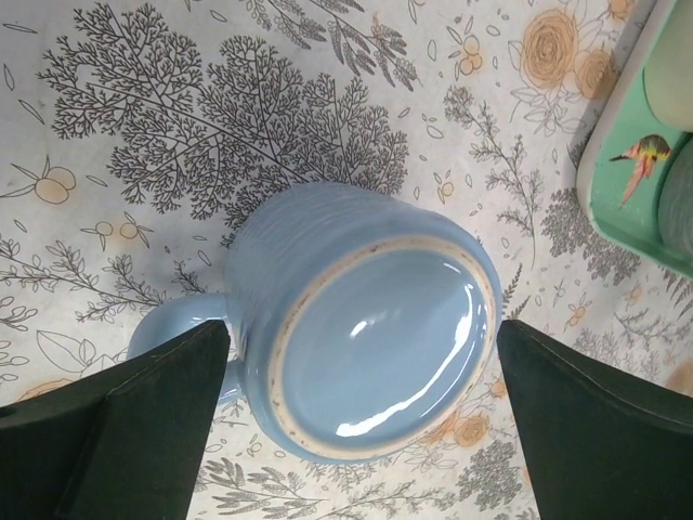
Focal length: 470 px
Operator: What's the distance from my viewpoint to the spot at [527, 320]?
A. 31.5 centimeters
B. 16.5 centimeters
Robot: A. 31.5 centimeters
Operator: Need depth of the spot at [587, 314] from the camera.
A. 57.1 centimeters
B. 33.8 centimeters
Robot: B. 33.8 centimeters
Operator: Please give distance of the spot at [587, 314] from the spot at [632, 27].
A. 9.0 centimeters
B. 19.3 centimeters
C. 1.9 centimeters
D. 4.2 centimeters
Robot: B. 19.3 centimeters
Operator: From the spot at [639, 47], how far is the spot at [527, 320]?
A. 8.9 centimeters
B. 17.9 centimeters
C. 36.0 centimeters
D. 4.4 centimeters
Robot: B. 17.9 centimeters
Operator: Estimate how far from the lens the spot at [133, 98] is.
A. 9.2 centimeters
B. 36.4 centimeters
C. 18.3 centimeters
Robot: C. 18.3 centimeters
Operator: Is the spot at [632, 27] less than 20 centimeters away from where the picture was taken?
A. No
B. Yes
Robot: A. No
Operator: Between the spot at [35, 242] and the spot at [639, 47], what's closest to the camera?
A. the spot at [35, 242]
B. the spot at [639, 47]
Robot: A. the spot at [35, 242]
